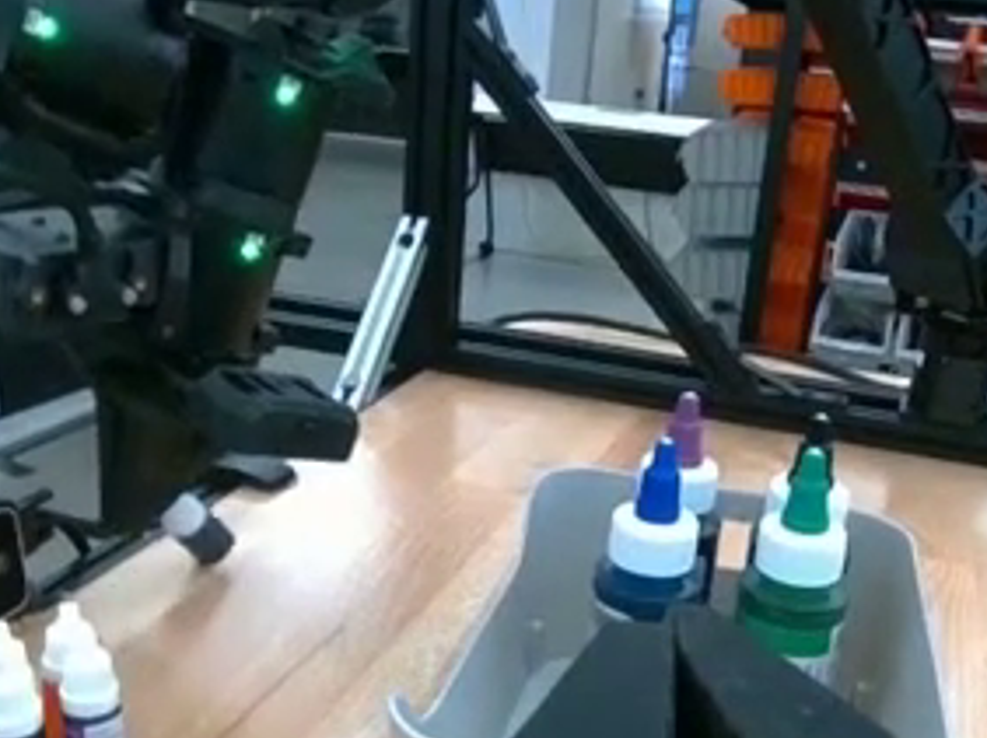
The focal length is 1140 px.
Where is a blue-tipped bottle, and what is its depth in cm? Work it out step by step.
Pixel: (645, 571)
Edges: (611, 526), (698, 533)
Apparent span = sqrt((698 - 611)^2 + (533 - 526)^2) = 87 px
Real span ≈ 2.7 cm
Distance from the camera = focal length * real span / apparent span = 1140 * 2.7 / 87 = 35.4 cm
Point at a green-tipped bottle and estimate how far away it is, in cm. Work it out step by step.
Pixel: (796, 575)
Edges: (750, 564), (845, 564)
Apparent span = 845 - 750 = 95 px
Real span ≈ 2.9 cm
Distance from the camera = focal length * real span / apparent span = 1140 * 2.9 / 95 = 34.8 cm
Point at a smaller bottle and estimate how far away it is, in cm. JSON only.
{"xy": [96, 729], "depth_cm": 35.5}
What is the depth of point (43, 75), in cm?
37.5
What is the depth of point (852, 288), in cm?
221.4
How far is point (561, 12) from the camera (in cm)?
428.2
